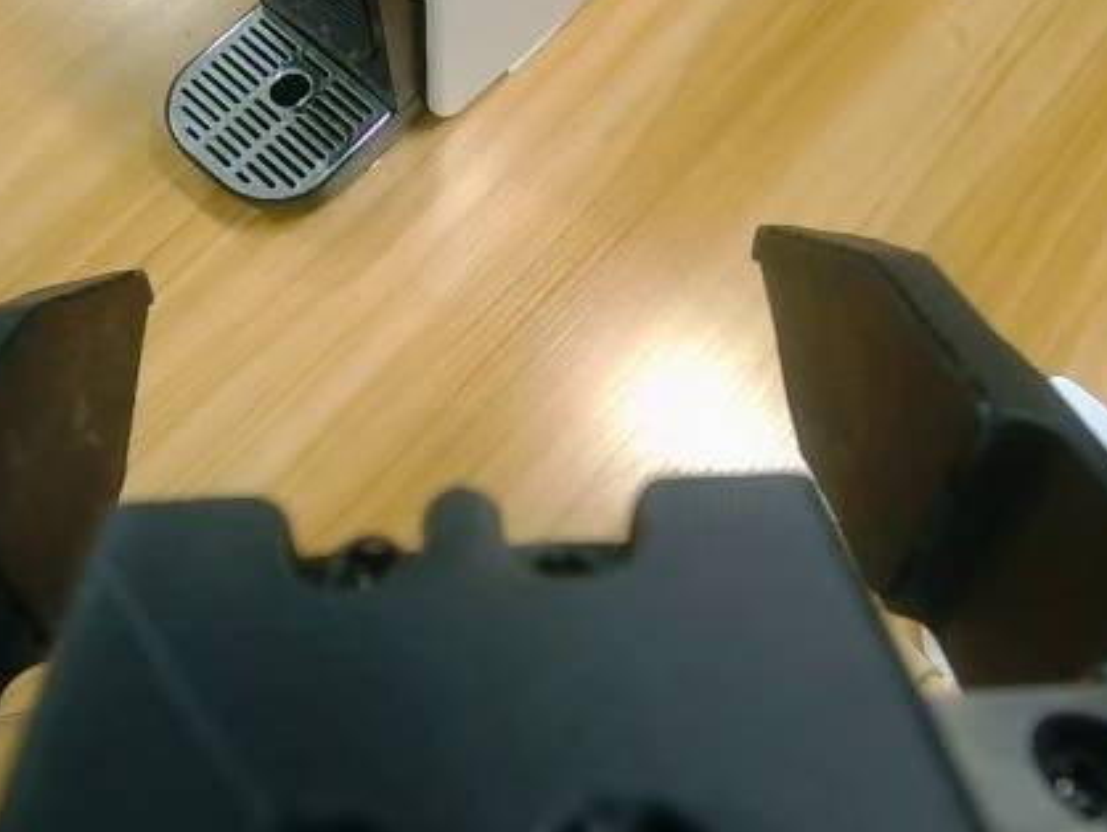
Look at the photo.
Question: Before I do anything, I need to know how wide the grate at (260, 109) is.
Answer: approx. 0.082 metres

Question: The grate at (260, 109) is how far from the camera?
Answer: approx. 0.339 metres

